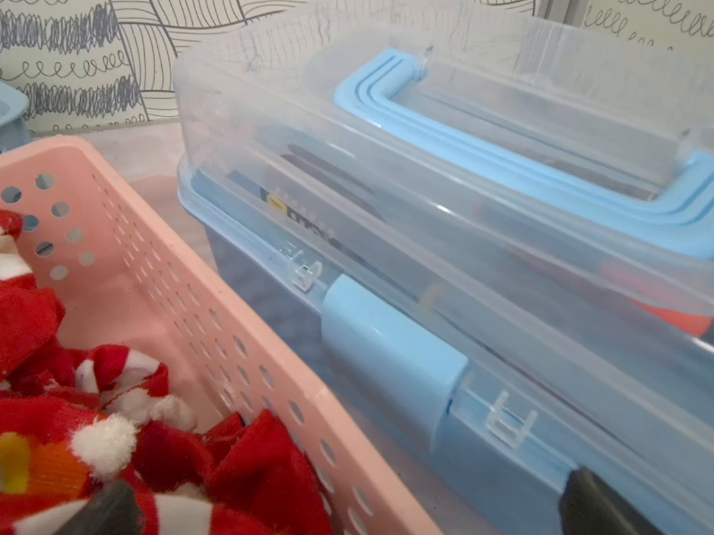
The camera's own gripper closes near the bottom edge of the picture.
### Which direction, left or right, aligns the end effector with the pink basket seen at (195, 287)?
Left

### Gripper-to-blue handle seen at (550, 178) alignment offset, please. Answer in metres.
Right: 0.056 metres, then up: 0.050 metres

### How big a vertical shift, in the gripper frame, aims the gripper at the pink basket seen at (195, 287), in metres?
Up: 0.012 metres

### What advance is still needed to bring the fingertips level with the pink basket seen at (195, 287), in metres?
0.063 metres

